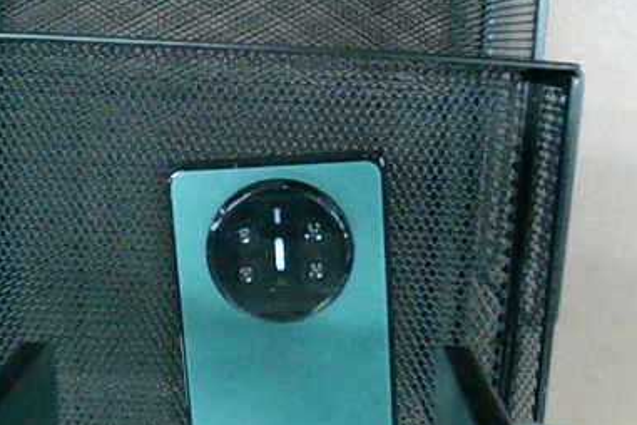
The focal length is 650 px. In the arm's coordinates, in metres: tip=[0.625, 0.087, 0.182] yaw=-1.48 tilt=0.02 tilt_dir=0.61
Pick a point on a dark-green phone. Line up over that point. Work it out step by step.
Dark-green phone: pixel (283, 358)
Where the gripper would land: (261, 297)
Gap right in the picture: about 0.007 m
Gap up in the picture: about -0.022 m
Picture right, in the arm's axes = (cos(yaw), sin(yaw)) = (cos(-1.48), sin(-1.48)) = (0.091, -0.996)
Picture up, in the arm's axes = (-sin(yaw), cos(yaw)) = (0.996, 0.091)
Move = gap right * picture right + gap up * picture up = 0.007 * (0.091, -0.996) + (-0.022) * (0.996, 0.091) = (-0.021, -0.009) m
Goal = tip + move = (0.625, 0.087) + (-0.021, -0.009) = (0.604, 0.078) m
Distance to move = sqrt((-0.021)^2 + (-0.009)^2) = 0.023 m
Lined up to begin with (within 0.02 m)? 0.023 >= 0.02, so no
